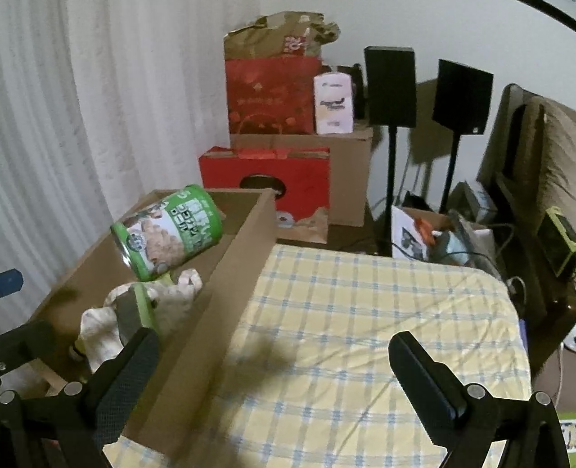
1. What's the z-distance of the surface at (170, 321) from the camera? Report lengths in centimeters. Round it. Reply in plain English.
The range from the camera to the surface at (170, 321) is 27 cm.
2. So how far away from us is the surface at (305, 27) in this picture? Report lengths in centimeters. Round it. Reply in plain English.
The surface at (305, 27) appears at a camera distance of 53 cm.
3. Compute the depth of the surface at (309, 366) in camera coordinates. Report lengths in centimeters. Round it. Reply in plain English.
The distance from the camera to the surface at (309, 366) is 27 cm.
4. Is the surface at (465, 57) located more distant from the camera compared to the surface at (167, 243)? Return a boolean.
True
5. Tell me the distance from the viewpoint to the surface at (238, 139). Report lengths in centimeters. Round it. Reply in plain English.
The distance between the lens and the surface at (238, 139) is 70 cm.
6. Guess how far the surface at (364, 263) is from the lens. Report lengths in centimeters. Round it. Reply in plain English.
The distance between the lens and the surface at (364, 263) is 40 cm.
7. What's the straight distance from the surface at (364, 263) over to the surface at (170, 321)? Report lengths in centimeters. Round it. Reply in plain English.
distance from the surface at (364, 263) to the surface at (170, 321) is roughly 28 cm
